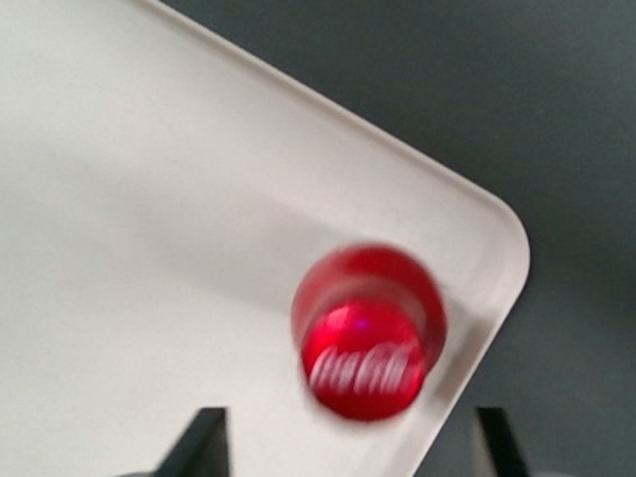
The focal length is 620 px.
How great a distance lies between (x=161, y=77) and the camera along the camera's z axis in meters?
0.32

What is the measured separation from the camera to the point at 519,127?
0.31m

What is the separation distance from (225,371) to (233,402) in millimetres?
16

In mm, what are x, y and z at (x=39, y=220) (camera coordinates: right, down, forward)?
(-137, -9, 321)

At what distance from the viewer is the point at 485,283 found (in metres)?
0.31

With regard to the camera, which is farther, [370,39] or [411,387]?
[370,39]

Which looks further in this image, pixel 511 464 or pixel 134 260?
pixel 134 260

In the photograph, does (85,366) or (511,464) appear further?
(85,366)

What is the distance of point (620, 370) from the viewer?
308 mm

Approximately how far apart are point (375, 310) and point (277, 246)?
0.542ft

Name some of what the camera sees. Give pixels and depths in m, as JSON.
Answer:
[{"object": "coke bottle", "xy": [370, 333], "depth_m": 0.151}, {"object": "tray", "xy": [69, 207], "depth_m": 0.320}]

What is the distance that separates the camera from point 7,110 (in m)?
0.32

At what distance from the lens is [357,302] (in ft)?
0.51

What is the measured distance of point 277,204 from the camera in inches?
12.37

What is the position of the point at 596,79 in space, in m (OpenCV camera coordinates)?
(0.143, -0.082, 0.302)

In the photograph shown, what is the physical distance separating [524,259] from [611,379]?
0.08 m

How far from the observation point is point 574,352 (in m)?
0.31

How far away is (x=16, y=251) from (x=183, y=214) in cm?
8.4
